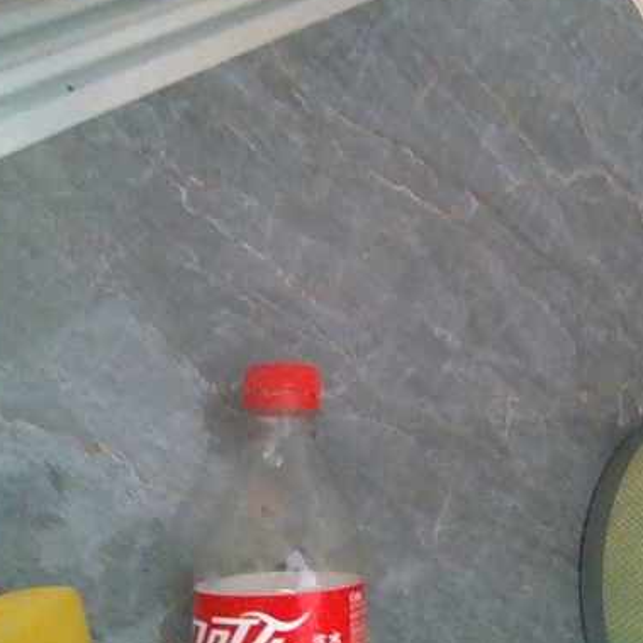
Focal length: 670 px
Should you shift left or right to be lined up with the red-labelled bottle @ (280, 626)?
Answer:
For the red-labelled bottle @ (280, 626), it's left.
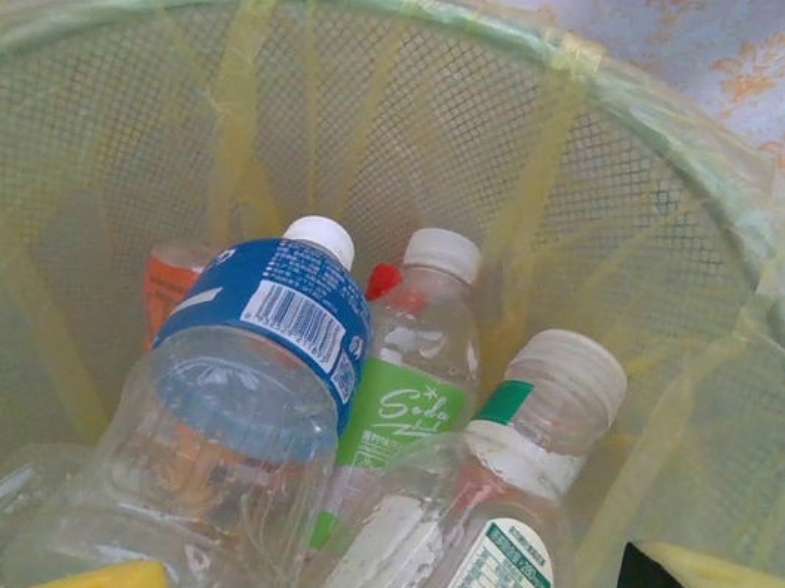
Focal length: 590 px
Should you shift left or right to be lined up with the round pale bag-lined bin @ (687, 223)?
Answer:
For the round pale bag-lined bin @ (687, 223), it's right.
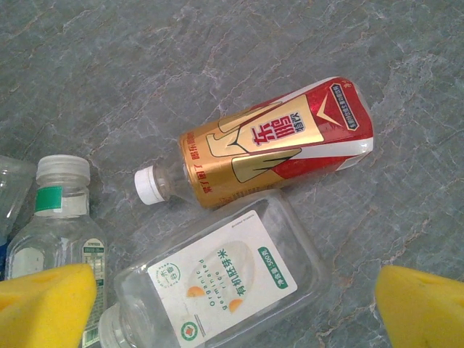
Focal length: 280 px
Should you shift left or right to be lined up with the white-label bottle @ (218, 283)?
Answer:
For the white-label bottle @ (218, 283), it's left.
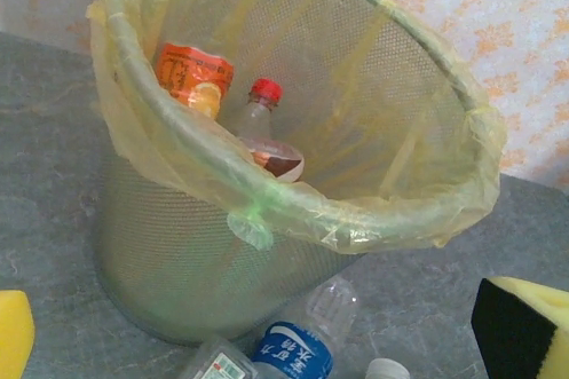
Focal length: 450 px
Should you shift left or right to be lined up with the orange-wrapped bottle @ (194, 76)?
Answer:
For the orange-wrapped bottle @ (194, 76), it's left.
